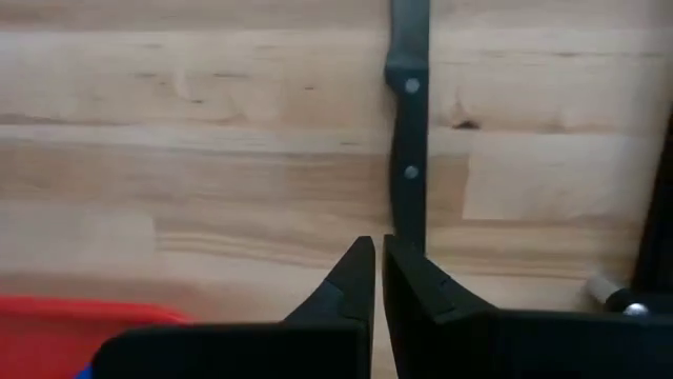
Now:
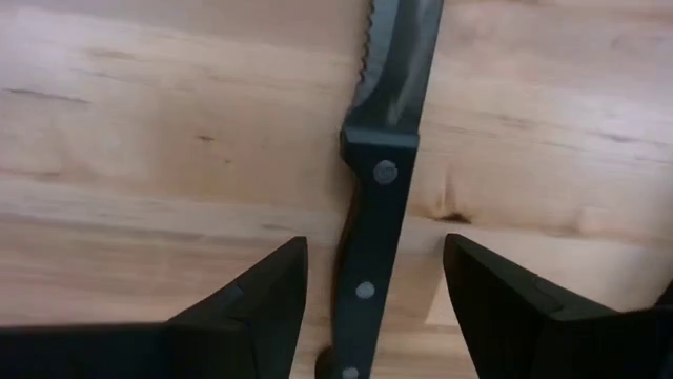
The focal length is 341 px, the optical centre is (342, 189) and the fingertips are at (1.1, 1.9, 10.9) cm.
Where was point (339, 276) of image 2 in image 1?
[392, 171]
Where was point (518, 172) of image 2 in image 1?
[505, 86]
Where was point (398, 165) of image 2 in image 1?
[419, 80]
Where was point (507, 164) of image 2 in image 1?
[495, 82]
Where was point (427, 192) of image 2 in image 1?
[445, 109]
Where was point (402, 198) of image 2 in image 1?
[425, 104]
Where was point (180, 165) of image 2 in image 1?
[295, 107]
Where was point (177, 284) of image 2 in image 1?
[292, 192]
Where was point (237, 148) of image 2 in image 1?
[327, 93]
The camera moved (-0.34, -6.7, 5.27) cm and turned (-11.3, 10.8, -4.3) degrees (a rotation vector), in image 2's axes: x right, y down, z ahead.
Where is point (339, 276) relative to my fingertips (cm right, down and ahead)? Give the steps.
Same point in image 1: (392, 171)
Lens distortion: small
Without the rotation = (392, 171) rotated by (11.3, -10.8, 4.3) degrees = (332, 104)
Shift in y = 104 - 276 = -172 px
Pixels from centre = 104 - 189 = -85 px
Depth = (focal length * move down - pixels from centre * move ahead) / shift = (341 * (-6.7) - (-85) * 5.27) / (-172) = (-2284.7 - (-447.95)) / (-172) = -1836.75 / (-172) = 10.7 cm
Right of the camera = (x - centre x) * depth / focal length = (339 - 342) * 10.7 / 341 = -0.1 cm
Down from the camera = (y - centre y) * depth / focal length = (276 - 189) * 10.7 / 341 = 2.7 cm
Offset = (right, down, depth) - fingertips = (-0.1, 2.7, 10.7) - (1.1, 1.9, 10.9) = (-1.2, 0.8, -0.2) cm
Between the fingers? yes
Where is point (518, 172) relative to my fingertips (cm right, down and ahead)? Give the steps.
Same point in image 1: (505, 86)
Lens distortion: small
Without the rotation = (505, 86) rotated by (11.3, -10.8, 4.3) degrees = (450, 28)
Shift in y = 28 - 172 = -144 px
Pixels from centre = 28 - 189 = -161 px
Depth = (focal length * move down - pixels from centre * move ahead) / shift = (341 * (-6.7) - (-161) * 5.27) / (-144) = (-2284.7 - (-848.47)) / (-144) = -1436.23 / (-144) = 10.0 cm
Right of the camera = (x - centre x) * depth / focal length = (518 - 342) * 10.0 / 341 = 5.2 cm
Down from the camera = (y - centre y) * depth / focal length = (172 - 189) * 10.0 / 341 = -0.5 cm
Offset = (right, down, depth) - fingertips = (5.2, -0.5, 10.0) - (1.1, 1.9, 10.9) = (4.1, -2.4, -0.9) cm
Between the fingers? no
